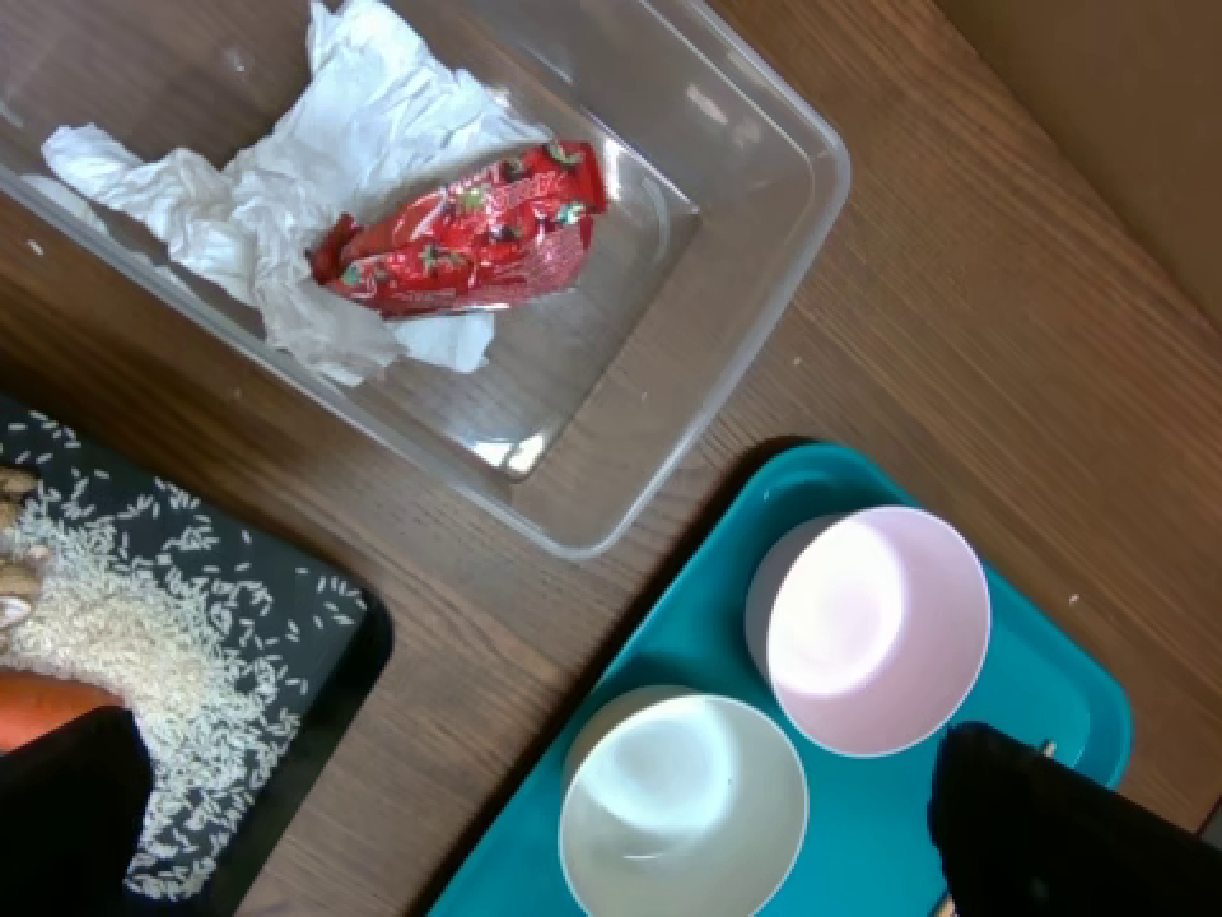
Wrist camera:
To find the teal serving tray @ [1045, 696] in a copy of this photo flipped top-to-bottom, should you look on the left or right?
right
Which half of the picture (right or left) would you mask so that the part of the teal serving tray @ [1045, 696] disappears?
right
